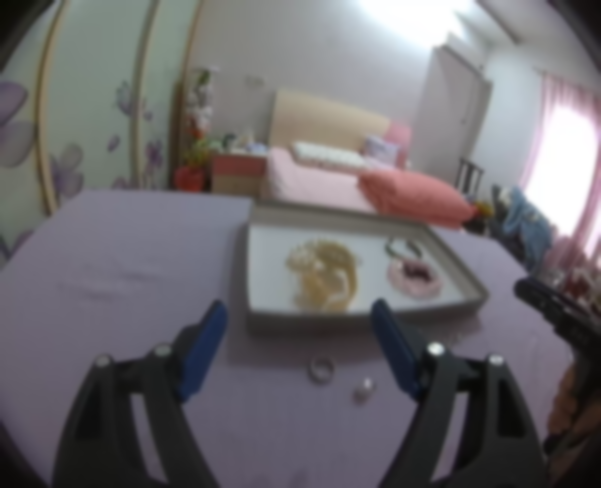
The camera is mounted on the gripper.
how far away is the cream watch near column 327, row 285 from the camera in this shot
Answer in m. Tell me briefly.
Its depth is about 0.242 metres.
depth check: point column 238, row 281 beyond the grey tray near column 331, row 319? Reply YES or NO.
YES
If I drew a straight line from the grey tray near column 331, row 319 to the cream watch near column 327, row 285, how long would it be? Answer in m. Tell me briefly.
Somewhere around 0.062 metres.
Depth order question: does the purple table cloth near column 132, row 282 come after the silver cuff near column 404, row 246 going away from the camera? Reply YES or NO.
NO
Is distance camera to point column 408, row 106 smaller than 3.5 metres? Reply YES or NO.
YES
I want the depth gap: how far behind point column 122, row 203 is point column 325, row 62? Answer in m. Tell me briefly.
By about 1.323 metres.
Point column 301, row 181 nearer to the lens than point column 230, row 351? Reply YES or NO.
NO
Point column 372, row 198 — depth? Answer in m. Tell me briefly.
Estimated at 1.405 metres.
